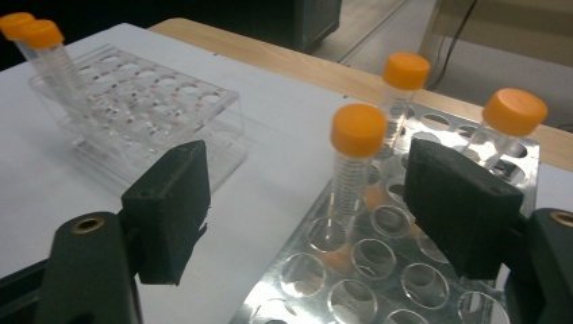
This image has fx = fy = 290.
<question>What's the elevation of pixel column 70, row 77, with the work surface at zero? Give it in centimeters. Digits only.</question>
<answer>8.6</answer>
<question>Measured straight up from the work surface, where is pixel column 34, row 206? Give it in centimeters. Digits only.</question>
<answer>0.0</answer>
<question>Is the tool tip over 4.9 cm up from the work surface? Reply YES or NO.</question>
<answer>YES</answer>
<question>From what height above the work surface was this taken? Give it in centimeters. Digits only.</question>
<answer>20.2</answer>
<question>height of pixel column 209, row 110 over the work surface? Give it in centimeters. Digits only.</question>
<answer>7.1</answer>
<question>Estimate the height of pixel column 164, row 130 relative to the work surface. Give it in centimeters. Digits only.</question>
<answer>6.9</answer>
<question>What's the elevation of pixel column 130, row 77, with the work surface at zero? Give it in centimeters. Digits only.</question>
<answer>7.0</answer>
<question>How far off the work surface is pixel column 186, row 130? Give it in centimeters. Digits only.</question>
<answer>7.0</answer>
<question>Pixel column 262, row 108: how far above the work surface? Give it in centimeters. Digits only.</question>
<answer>0.0</answer>
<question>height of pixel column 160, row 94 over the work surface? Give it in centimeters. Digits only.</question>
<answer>6.9</answer>
